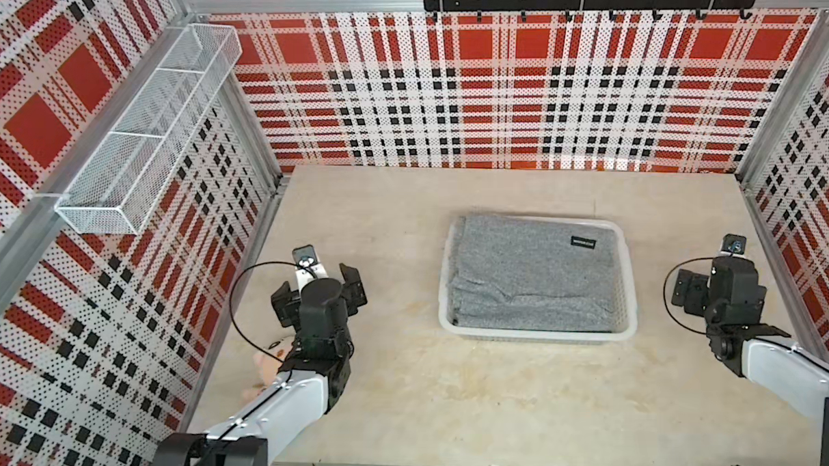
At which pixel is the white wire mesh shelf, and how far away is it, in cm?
(119, 188), 70.1 cm
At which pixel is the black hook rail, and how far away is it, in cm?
(478, 5), 90.6 cm
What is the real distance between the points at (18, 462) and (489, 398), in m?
0.634
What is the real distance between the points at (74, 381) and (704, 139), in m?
1.279
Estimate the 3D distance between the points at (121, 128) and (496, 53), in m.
0.660
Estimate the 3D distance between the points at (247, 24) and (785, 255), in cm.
123.8
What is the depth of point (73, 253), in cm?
68.1
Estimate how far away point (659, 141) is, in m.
1.217
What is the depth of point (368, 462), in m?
0.830
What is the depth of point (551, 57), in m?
1.045
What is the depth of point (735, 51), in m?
1.026
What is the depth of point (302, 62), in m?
1.044
